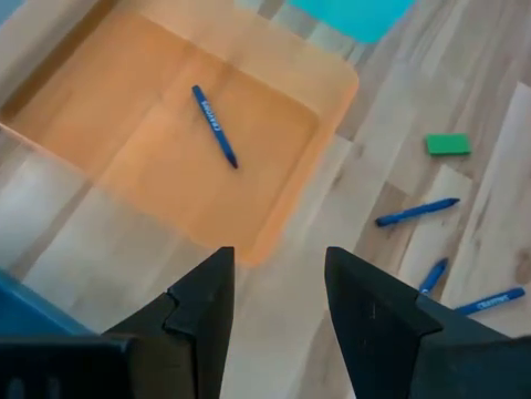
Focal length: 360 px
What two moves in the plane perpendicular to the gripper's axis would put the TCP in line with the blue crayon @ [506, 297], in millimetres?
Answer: right 215 millimetres, down 132 millimetres
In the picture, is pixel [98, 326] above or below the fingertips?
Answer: below
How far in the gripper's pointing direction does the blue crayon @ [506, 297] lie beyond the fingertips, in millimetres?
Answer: about 174 millimetres
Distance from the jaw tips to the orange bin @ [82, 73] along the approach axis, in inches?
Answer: about 10.0 inches
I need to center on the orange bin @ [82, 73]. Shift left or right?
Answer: left
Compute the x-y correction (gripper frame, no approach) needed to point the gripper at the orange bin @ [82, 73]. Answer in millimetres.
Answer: left 170 millimetres, up 55 millimetres
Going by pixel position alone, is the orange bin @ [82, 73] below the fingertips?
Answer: no
